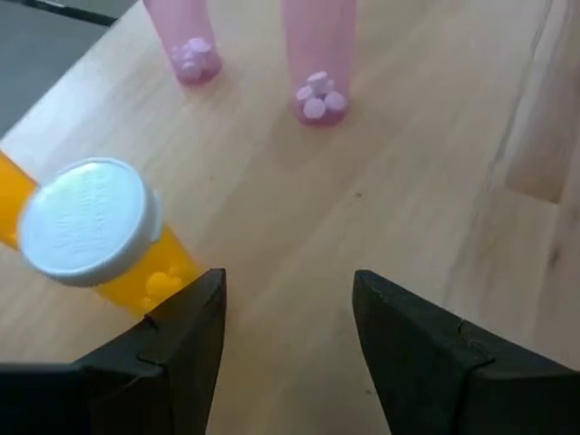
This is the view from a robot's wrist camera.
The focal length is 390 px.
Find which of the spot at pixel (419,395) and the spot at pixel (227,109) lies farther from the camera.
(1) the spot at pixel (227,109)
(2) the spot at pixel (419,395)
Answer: 1
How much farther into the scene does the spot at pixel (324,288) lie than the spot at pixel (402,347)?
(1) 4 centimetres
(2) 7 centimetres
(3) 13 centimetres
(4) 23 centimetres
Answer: 1
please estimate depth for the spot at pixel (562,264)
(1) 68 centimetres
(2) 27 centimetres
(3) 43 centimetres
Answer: 2
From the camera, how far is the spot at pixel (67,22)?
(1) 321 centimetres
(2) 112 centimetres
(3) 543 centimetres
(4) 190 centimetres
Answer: 4
